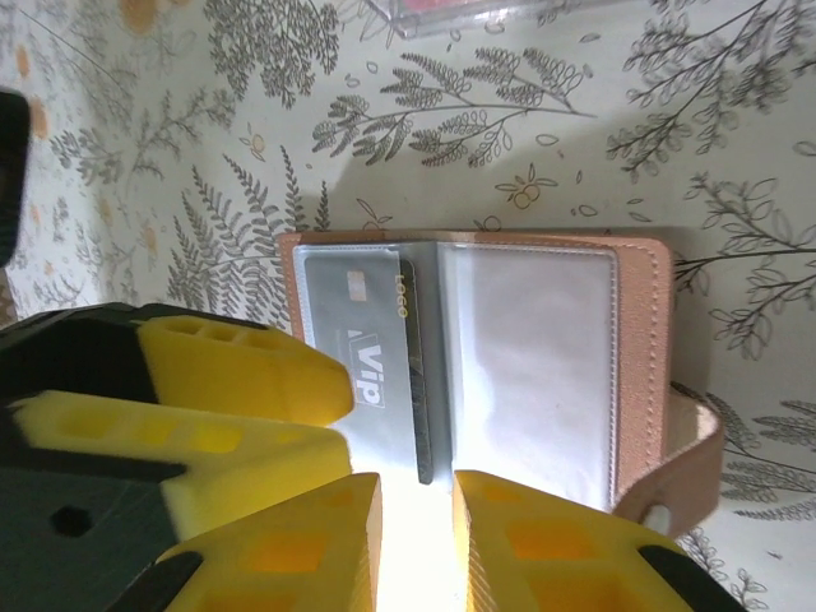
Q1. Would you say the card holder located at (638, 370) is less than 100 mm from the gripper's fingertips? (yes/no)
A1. Yes.

